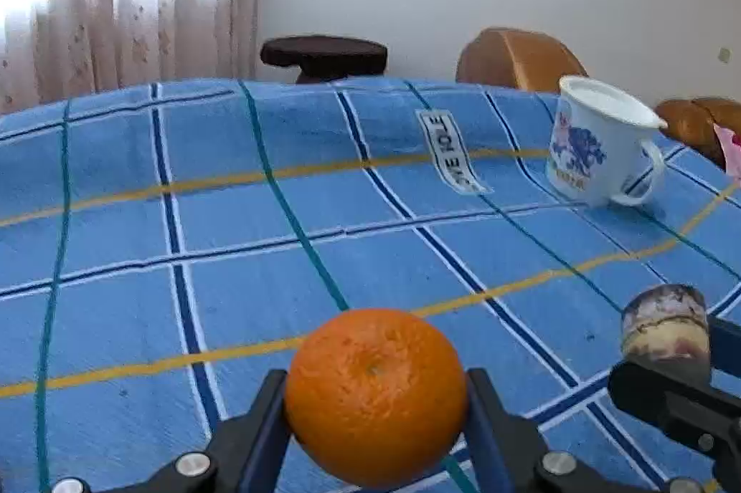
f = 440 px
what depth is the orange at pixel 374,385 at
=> roughly 3.7 inches
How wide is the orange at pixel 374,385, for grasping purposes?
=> roughly 1.7 inches
